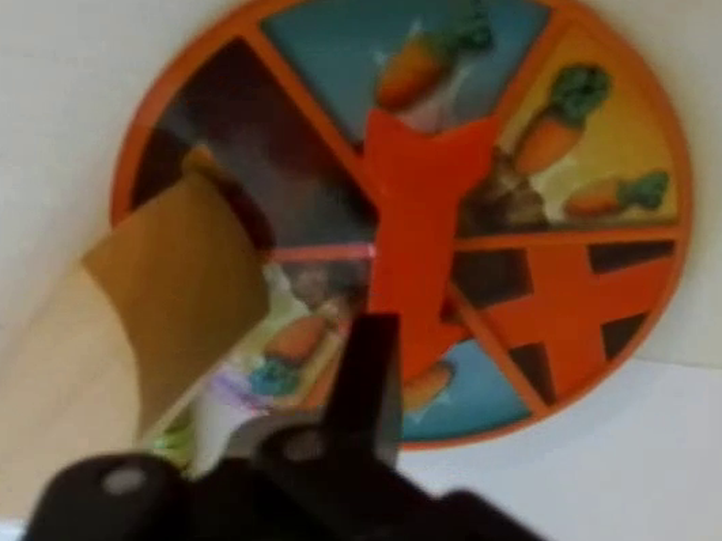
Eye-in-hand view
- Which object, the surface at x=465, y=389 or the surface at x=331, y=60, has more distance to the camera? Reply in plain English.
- It's the surface at x=465, y=389.
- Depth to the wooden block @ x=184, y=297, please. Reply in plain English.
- The wooden block @ x=184, y=297 sits about 15.6 cm away.
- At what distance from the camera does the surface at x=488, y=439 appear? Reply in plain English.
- Roughly 20.2 cm.
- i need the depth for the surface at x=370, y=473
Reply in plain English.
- Close to 11.1 cm.
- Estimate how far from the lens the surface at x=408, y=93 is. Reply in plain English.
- The camera is 15.6 cm from the surface at x=408, y=93.
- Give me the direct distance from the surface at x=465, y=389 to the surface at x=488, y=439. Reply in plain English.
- The distance is about 1.6 cm.
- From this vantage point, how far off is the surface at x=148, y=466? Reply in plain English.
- About 11.4 cm from the camera.
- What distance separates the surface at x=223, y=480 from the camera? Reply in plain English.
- Roughly 12.0 cm from the viewpoint.
